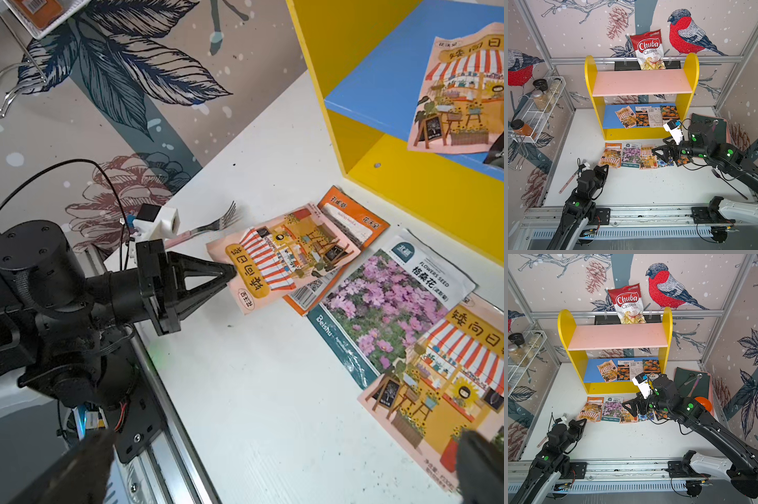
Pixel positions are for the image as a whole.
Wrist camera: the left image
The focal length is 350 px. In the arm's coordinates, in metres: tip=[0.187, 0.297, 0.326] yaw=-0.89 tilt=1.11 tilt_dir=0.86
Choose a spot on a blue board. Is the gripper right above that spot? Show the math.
Blue board: pixel (378, 68)
Going straight down, the gripper lands at: (390, 495)
Offset right in the image ≈ 0.071 m, after correcting for the viewing angle (in raw pixels, the point is left of the landing spot)
Offset up in the image ≈ 0.407 m
Image right, in the arm's axes = (cos(yaw), sin(yaw)) = (cos(-0.89), sin(-0.89)) = (0.629, -0.777)
Image up, in the arm's axes = (-sin(yaw), cos(yaw)) = (0.777, 0.629)
Move = offset right × image right + offset up × image up = 0.071 × (0.629, -0.777) + 0.407 × (0.777, 0.629) = (0.361, 0.201) m
New position = tip + move = (0.187, 0.297) + (0.361, 0.201) = (0.548, 0.498) m
Distance to move = √(0.361² + 0.201²) = 0.413 m
Lined up (within 0.02 m)? 0.413 ≥ 0.02, so no
